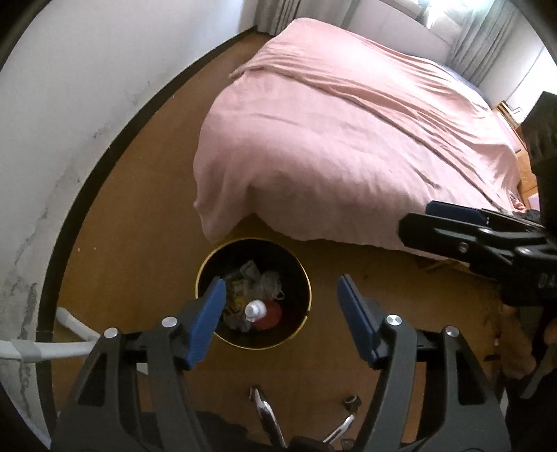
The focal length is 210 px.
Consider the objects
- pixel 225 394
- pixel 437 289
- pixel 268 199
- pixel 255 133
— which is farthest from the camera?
pixel 437 289

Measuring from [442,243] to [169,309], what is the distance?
0.698 m

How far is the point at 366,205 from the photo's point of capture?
1.230 feet

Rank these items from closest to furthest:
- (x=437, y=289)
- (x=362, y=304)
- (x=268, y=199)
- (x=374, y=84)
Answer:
(x=362, y=304)
(x=268, y=199)
(x=374, y=84)
(x=437, y=289)

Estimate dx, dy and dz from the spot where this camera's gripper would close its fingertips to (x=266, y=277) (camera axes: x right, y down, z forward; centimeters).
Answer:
(-3.5, 10.7, 43.6)

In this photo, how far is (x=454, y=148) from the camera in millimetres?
649

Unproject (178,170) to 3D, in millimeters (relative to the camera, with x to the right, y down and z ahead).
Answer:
(-410, -224, 780)

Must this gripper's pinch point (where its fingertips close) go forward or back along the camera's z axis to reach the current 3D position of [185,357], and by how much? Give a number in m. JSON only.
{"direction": "back", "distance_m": 0.066}

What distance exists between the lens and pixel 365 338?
2.84 inches

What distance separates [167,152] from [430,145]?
3.421ft

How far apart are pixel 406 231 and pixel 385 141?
19.53 inches

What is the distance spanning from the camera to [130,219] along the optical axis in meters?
0.652

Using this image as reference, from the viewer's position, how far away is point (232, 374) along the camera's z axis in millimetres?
529

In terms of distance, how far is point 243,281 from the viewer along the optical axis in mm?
575

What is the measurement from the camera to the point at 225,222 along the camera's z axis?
43.0 centimetres

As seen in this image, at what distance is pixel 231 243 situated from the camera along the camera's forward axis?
464mm

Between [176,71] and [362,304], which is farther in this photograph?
[176,71]

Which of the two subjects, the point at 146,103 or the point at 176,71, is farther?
the point at 176,71

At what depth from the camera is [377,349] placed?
0.203ft

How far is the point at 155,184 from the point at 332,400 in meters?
1.040

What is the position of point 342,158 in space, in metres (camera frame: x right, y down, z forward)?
(0.116, -0.123, 0.368)

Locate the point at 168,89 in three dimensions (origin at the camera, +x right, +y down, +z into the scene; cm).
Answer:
(-62.6, -76.9, 90.5)

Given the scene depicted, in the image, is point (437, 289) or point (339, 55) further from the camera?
point (437, 289)

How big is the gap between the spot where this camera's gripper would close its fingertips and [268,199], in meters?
0.265

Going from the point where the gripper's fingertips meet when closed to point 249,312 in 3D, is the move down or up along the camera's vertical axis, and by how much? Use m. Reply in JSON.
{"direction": "down", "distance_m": 0.179}

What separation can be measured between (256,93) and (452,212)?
457 mm

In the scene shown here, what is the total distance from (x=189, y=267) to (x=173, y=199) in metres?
0.267
